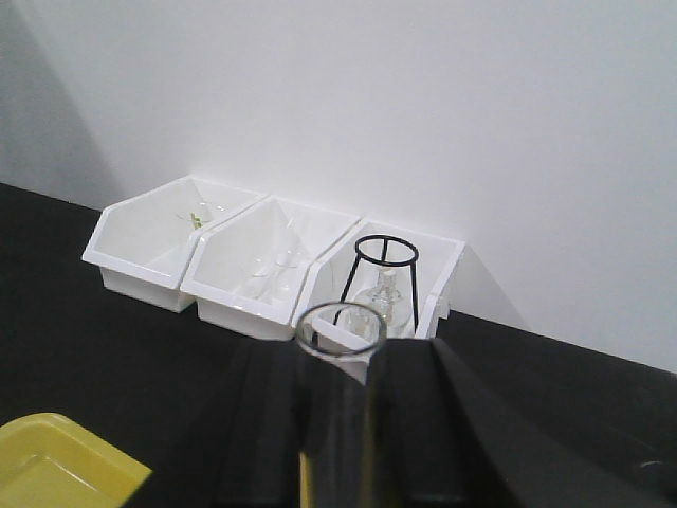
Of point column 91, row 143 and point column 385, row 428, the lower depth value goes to point column 385, row 428.
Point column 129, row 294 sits 29.1 inches from the camera.
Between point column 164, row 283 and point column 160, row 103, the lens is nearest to point column 164, row 283.
